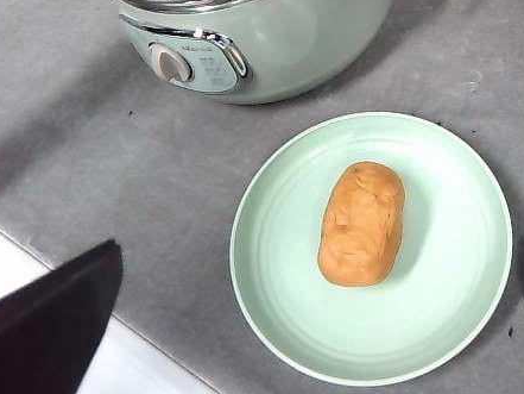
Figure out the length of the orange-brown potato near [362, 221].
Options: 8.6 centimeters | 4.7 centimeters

8.6 centimeters

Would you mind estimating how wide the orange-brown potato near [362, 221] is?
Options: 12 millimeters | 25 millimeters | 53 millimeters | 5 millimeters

53 millimeters

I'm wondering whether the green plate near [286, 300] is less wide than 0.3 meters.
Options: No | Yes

Yes

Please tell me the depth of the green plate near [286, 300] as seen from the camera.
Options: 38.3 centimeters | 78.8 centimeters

38.3 centimeters

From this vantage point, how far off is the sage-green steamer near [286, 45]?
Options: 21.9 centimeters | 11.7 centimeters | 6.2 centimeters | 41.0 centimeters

41.0 centimeters

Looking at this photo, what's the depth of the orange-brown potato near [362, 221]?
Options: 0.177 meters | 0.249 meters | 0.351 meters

0.351 meters

